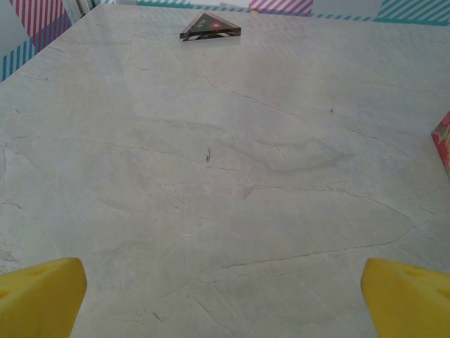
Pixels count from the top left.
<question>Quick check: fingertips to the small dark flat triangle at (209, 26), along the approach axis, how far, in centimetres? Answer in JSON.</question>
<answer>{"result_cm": 29.4}</answer>
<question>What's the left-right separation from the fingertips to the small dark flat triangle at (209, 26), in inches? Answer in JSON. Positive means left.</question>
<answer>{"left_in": 0.5}</answer>
